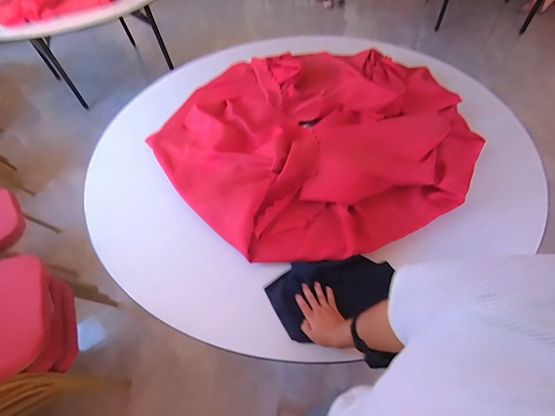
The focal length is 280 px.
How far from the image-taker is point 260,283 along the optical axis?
2.611 ft

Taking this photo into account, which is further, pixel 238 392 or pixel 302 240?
pixel 238 392

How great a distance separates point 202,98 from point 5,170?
1741 millimetres

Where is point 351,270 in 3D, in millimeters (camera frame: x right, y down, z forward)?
(215, 181, 819)

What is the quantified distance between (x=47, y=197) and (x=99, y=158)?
1.445m

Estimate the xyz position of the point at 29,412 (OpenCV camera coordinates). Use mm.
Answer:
(-1048, 865, 1185)

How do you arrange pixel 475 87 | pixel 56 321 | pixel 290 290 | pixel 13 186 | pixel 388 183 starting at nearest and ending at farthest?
1. pixel 290 290
2. pixel 388 183
3. pixel 56 321
4. pixel 475 87
5. pixel 13 186

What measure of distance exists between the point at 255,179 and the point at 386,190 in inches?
16.80

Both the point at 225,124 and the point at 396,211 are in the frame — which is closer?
the point at 396,211

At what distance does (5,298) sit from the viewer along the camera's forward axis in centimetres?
94.9

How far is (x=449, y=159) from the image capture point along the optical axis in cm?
85.5

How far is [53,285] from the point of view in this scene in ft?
3.485

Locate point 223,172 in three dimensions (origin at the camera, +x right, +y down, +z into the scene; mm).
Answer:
(-196, -129, 1024)

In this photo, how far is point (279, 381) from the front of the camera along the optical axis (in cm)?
124.9

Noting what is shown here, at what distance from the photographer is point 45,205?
2041 millimetres

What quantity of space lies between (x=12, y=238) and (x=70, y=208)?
671 mm

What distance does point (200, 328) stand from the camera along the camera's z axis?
0.741 m

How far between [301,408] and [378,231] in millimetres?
874

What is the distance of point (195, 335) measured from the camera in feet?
2.407

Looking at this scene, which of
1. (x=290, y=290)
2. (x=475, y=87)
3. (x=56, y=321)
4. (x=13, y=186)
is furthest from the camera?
(x=13, y=186)

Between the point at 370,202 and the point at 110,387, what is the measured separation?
1486 mm

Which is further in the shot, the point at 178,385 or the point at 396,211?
the point at 178,385

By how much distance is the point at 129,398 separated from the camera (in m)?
1.326
